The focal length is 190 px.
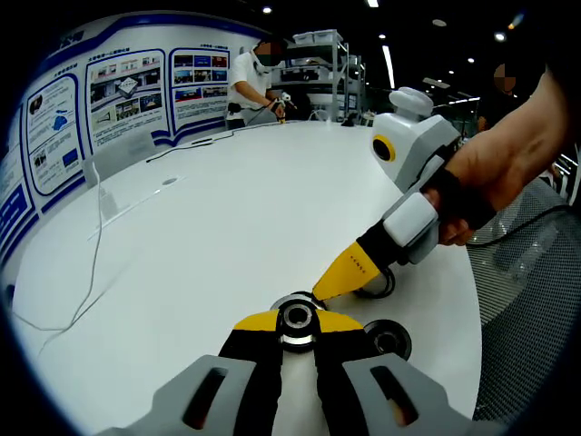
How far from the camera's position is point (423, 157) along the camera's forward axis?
0.122 metres

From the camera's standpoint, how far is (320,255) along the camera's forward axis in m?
0.200

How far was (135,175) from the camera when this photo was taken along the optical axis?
49.7cm

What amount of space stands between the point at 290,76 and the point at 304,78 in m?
0.227

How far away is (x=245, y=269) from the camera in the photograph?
0.184 metres

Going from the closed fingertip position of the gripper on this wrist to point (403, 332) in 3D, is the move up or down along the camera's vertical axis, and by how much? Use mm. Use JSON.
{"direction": "down", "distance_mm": 18}

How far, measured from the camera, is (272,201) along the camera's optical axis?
300 mm

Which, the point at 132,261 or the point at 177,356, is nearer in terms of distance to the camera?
the point at 177,356

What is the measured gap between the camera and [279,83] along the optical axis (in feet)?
6.834

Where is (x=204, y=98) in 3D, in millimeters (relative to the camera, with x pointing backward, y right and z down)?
(-1925, -1179, -1630)

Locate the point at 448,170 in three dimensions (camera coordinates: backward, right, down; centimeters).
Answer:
(-10.0, 10.8, -3.7)

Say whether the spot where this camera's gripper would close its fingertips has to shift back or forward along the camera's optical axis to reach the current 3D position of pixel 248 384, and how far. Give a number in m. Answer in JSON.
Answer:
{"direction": "back", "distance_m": 0.071}

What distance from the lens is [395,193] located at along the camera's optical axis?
1.087 ft

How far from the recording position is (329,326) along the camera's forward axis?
0.299 ft

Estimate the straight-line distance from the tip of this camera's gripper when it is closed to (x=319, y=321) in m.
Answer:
0.020

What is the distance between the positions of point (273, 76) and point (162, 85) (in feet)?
4.981

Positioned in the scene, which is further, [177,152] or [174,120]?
[174,120]

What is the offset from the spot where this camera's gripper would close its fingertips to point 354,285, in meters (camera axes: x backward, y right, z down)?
(-0.011, 0.038, -0.015)

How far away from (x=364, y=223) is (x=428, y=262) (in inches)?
3.96

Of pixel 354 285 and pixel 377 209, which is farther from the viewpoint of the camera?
pixel 377 209

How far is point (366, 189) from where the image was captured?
0.338 m

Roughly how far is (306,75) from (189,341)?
2695 millimetres

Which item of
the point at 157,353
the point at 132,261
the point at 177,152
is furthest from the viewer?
the point at 177,152

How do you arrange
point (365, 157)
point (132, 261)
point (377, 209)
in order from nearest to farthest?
point (132, 261) < point (377, 209) < point (365, 157)

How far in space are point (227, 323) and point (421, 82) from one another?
6975mm

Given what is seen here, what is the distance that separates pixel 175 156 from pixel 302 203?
2.156 feet

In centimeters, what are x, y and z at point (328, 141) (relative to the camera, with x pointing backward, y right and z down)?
(-73.7, 13.7, -33.9)
